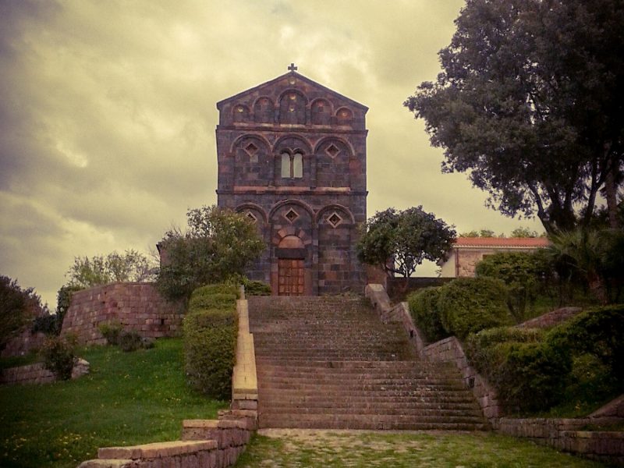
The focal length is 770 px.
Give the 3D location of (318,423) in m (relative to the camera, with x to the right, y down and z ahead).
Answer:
(0.13, 3.71, 15.02)

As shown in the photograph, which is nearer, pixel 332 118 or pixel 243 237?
pixel 243 237

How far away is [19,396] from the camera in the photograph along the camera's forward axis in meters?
19.2

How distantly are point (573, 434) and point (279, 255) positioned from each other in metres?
25.2

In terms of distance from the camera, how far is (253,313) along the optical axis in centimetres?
2505

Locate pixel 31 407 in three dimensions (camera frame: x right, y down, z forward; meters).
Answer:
(-5.97, 3.70, 16.36)

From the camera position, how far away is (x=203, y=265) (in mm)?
27516

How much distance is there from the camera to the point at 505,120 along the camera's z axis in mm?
26516

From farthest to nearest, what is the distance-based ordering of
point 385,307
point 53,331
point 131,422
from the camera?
point 53,331 > point 385,307 > point 131,422

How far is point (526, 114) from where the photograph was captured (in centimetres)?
2712

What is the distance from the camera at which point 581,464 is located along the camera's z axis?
1123 cm

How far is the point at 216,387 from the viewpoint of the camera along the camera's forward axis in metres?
17.1

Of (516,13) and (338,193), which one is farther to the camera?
(338,193)

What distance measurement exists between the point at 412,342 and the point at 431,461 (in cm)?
982

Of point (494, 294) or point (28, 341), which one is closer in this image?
point (494, 294)

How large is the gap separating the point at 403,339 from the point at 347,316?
4.32 meters

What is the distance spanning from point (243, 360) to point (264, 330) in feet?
16.5

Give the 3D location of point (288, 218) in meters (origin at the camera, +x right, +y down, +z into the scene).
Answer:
(-1.11, -0.77, 37.09)

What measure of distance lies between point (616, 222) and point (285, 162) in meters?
16.2

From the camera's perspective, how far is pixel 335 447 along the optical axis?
12.8 m

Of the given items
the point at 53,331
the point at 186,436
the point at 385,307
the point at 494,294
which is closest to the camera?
the point at 186,436

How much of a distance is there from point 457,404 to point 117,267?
145 feet

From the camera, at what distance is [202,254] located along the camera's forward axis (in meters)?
27.9
